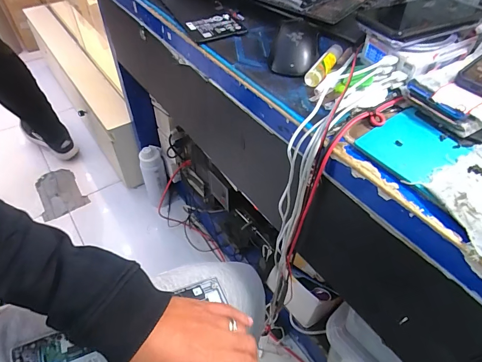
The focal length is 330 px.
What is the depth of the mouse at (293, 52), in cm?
45.8
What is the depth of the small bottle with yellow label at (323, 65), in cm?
44.3
